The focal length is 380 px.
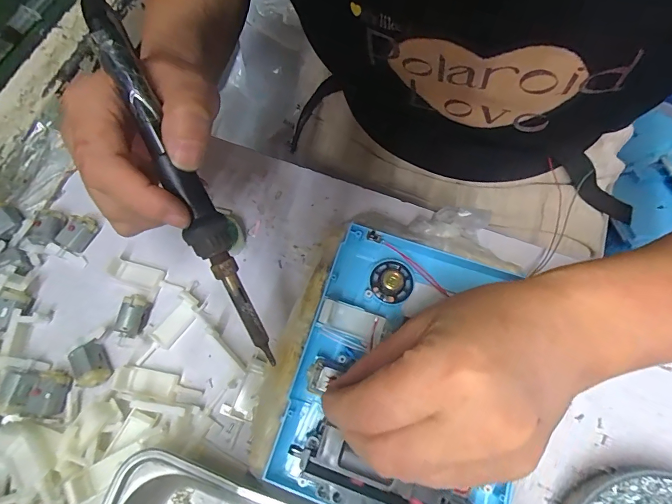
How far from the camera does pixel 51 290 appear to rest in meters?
0.287

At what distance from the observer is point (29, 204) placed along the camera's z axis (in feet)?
1.006

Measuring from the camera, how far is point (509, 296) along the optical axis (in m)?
0.178

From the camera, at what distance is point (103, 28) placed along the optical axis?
16.6 centimetres

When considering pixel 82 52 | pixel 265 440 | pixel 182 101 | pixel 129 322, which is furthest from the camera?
pixel 82 52

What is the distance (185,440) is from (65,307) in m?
0.140

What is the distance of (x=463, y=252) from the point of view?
26.3 centimetres

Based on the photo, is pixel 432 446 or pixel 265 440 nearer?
pixel 432 446

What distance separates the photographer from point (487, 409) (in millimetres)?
138

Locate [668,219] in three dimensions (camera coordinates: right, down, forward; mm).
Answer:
(539, -54, 631)

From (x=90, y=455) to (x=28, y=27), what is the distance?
0.404 m

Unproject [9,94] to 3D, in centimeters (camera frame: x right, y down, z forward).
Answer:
(-29.3, -14.2, 32.6)

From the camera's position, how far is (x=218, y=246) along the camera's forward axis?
0.612ft

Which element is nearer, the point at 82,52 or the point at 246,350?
the point at 246,350

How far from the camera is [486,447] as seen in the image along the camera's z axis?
13.9 centimetres

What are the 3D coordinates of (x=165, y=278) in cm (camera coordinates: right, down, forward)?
(-13.1, 2.0, 28.8)

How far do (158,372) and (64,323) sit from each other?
85 millimetres

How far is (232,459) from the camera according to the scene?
0.251 meters

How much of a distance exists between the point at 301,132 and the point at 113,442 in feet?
1.211

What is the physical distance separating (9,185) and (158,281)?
0.547 feet

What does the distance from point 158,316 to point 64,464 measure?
0.331 feet

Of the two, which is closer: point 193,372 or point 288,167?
point 193,372

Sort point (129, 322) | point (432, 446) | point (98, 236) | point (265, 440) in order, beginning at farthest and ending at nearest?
point (98, 236), point (129, 322), point (265, 440), point (432, 446)
